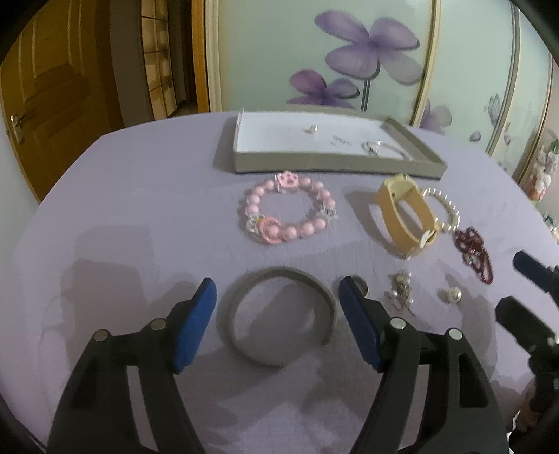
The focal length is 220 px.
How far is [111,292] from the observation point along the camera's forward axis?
0.124m

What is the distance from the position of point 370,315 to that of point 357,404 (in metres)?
0.068

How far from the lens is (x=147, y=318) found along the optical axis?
0.382ft

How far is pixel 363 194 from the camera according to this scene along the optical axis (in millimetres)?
212

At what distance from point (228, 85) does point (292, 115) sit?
0.428 m

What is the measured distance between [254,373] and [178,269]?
0.090 meters

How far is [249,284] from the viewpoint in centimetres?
14.1

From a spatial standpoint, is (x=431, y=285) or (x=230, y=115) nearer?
(x=431, y=285)

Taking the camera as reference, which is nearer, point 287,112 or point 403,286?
point 403,286

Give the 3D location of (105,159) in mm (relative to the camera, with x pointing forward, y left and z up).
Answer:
(266, 297, 117)

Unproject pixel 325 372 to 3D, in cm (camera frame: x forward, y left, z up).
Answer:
(10.3, -2.7, -8.4)

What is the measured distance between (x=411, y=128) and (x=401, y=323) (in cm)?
52.5

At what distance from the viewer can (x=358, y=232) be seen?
0.176 m

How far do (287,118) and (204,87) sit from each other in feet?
1.449

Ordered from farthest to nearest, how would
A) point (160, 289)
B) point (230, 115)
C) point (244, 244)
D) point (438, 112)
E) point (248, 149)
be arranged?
1. point (438, 112)
2. point (230, 115)
3. point (248, 149)
4. point (244, 244)
5. point (160, 289)

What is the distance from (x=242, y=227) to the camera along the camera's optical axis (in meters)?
0.176

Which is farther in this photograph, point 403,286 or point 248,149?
point 248,149

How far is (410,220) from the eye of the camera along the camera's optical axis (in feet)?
0.628

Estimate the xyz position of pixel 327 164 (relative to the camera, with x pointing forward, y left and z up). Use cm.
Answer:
(22.5, -5.2, 6.8)

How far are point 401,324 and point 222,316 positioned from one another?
10.3 centimetres

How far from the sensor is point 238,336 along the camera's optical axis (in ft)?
0.384

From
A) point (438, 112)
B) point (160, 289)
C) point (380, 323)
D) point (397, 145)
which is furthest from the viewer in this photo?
point (438, 112)

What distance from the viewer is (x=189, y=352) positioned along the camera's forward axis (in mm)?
69
